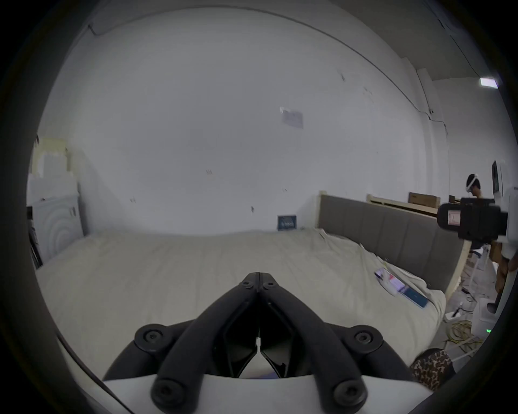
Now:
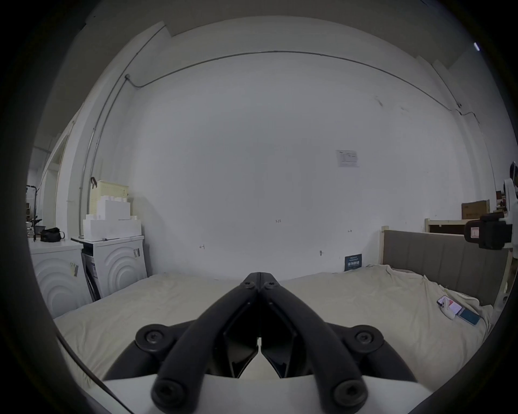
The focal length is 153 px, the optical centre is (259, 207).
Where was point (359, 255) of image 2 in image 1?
[294, 217]
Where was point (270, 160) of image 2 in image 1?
[209, 110]
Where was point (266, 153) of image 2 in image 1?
[206, 103]
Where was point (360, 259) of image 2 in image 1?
[294, 220]
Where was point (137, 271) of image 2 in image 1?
[74, 232]
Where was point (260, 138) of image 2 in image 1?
[203, 88]
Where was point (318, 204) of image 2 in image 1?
[253, 159]
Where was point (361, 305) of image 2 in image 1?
[288, 263]
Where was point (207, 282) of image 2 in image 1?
[136, 237]
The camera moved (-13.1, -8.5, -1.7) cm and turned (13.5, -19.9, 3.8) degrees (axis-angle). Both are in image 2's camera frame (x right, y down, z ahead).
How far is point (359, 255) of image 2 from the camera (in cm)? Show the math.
Match in image 1: (294, 217)
Lens distortion: too large to triangulate
Depth: about 110.8 cm
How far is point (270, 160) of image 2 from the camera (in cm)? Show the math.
Match in image 1: (209, 110)
Lens distortion: too large to triangulate
Depth: about 122.2 cm
